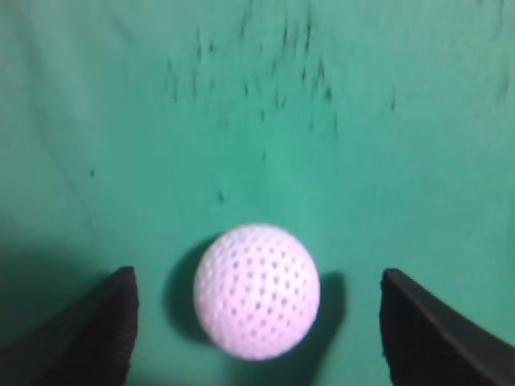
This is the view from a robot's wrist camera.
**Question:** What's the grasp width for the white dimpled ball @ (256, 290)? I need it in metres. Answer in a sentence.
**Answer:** The span of the white dimpled ball @ (256, 290) from edge to edge is 0.041 metres.

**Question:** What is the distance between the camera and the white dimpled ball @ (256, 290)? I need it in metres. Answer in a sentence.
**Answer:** The white dimpled ball @ (256, 290) sits 0.118 metres from the camera.

